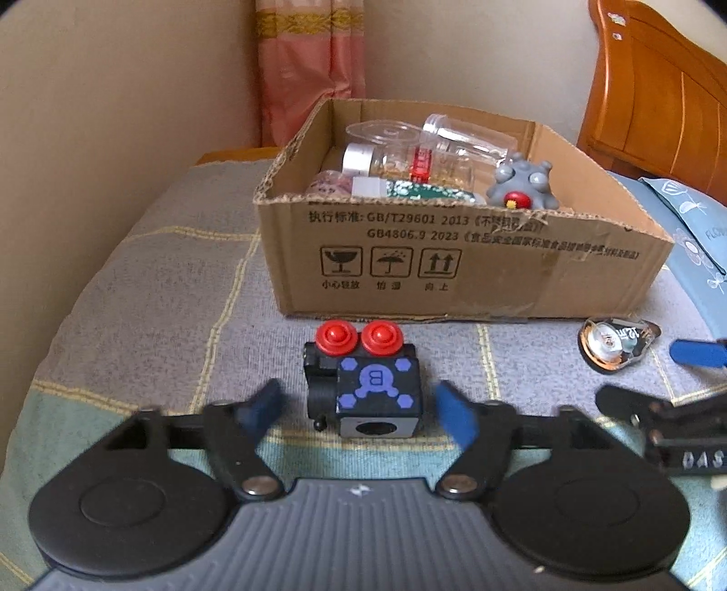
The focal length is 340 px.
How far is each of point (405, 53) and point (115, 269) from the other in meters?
0.95

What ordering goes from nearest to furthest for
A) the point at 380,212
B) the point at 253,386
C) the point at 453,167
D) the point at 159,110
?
the point at 380,212 < the point at 253,386 < the point at 453,167 < the point at 159,110

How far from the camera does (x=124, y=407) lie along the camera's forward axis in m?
0.14

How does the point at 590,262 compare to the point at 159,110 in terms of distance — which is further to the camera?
the point at 159,110

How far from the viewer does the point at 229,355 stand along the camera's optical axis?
0.17m

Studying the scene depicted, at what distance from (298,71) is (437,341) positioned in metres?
0.65

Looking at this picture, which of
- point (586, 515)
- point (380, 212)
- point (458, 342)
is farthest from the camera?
point (458, 342)

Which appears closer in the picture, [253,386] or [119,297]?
[253,386]

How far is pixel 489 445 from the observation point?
7.4 cm

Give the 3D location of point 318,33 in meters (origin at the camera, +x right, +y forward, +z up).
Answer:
(-0.080, 0.493, 0.522)

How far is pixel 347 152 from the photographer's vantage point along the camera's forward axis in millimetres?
222

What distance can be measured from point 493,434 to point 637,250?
161 mm

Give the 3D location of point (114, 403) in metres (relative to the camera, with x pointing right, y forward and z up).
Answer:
(-0.136, 0.145, -0.054)

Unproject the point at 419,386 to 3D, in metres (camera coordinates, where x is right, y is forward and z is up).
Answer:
(0.023, 0.131, -0.032)

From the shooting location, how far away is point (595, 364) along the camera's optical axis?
17.1cm

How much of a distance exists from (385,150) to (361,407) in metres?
0.18

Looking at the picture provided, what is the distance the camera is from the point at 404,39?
0.74 metres

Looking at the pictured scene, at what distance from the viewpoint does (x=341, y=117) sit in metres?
0.33

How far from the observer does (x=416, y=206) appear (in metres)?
0.14

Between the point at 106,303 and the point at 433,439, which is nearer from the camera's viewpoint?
the point at 433,439

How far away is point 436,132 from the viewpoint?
0.961 feet

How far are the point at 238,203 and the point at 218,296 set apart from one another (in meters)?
0.12

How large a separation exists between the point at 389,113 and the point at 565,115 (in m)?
0.91
